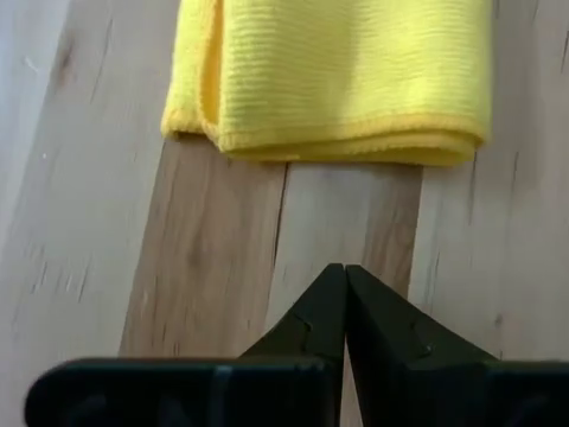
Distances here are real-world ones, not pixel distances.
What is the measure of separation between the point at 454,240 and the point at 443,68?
0.053 meters

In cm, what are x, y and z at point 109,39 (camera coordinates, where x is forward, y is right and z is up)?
(13.4, -5.8, 5.8)

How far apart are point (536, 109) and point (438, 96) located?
0.053 meters

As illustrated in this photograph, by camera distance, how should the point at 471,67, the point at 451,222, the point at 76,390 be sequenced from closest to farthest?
the point at 76,390
the point at 471,67
the point at 451,222

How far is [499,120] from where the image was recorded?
0.124m

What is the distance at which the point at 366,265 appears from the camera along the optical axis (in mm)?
120

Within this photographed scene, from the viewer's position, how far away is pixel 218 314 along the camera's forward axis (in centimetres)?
12.0

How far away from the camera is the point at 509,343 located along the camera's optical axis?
0.114 m

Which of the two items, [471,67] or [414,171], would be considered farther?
[414,171]

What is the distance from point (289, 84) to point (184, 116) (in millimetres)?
34

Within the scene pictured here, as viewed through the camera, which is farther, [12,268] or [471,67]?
[12,268]

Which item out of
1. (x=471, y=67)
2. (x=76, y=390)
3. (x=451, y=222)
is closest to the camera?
(x=76, y=390)

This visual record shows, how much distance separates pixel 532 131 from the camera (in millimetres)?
123

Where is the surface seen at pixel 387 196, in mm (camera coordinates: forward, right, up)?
(122, 33, 6)

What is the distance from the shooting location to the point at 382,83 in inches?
4.06

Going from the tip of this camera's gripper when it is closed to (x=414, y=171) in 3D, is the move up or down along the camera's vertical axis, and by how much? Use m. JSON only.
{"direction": "up", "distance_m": 0.034}

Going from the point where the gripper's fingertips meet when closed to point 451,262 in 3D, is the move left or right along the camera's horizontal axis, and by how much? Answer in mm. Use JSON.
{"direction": "right", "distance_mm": 34}

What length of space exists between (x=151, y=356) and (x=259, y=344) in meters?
0.070

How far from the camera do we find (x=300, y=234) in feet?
0.399

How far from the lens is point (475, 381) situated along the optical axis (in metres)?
0.037

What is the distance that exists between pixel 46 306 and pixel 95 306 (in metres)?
0.015

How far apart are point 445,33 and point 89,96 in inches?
4.41

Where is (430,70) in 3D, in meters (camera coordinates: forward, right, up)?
(0.099, 0.039, 0.038)

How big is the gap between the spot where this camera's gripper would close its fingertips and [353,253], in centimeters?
1.5

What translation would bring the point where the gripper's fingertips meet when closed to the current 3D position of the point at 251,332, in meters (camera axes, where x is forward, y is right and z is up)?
(0.010, -0.029, -0.016)

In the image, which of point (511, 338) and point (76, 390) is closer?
point (76, 390)

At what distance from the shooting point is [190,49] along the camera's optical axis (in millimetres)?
117
